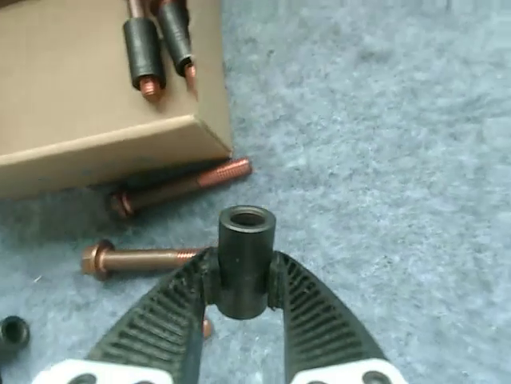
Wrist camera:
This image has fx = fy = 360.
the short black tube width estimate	0.7 inches
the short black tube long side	1.5 inches
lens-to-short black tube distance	4.4 inches
